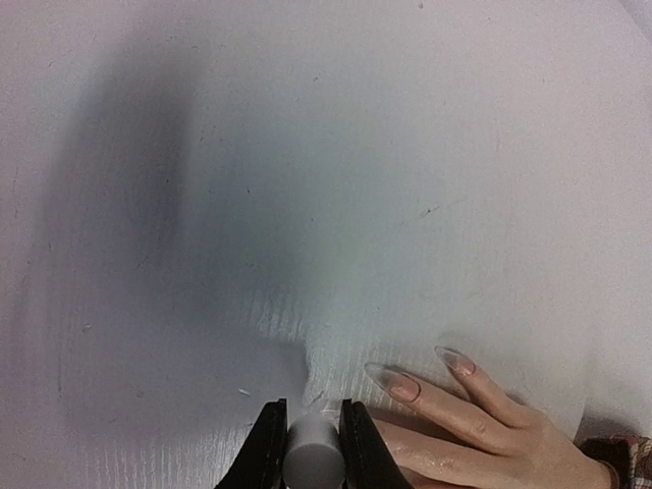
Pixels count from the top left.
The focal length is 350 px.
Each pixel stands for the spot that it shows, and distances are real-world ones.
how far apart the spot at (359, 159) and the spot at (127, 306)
Best guess: 4.0 inches.
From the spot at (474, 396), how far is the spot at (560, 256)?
About 4.3 inches.
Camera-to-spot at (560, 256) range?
Around 7.1 inches.
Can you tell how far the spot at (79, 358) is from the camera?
The depth is 3.8 inches.
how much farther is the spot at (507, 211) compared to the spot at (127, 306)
Around 2.4 inches deeper.
